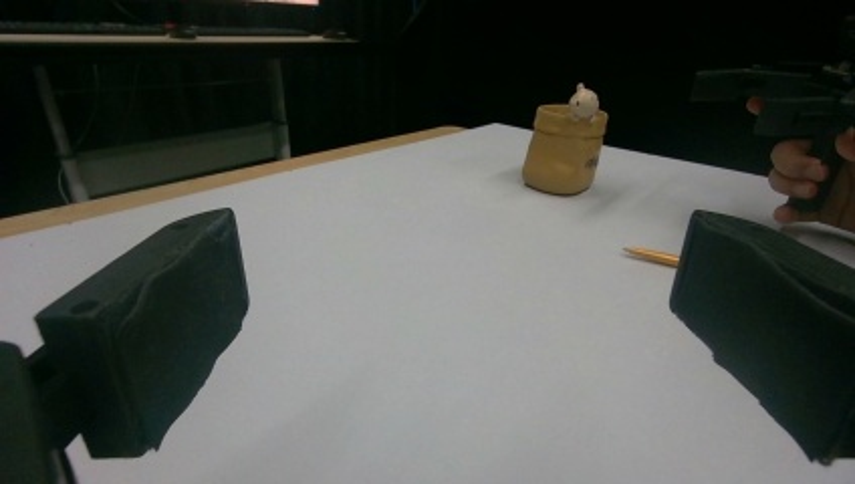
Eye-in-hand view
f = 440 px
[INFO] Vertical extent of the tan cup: 8.0 centimetres.
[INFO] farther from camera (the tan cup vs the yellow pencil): The tan cup.
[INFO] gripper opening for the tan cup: 6.8 centimetres.
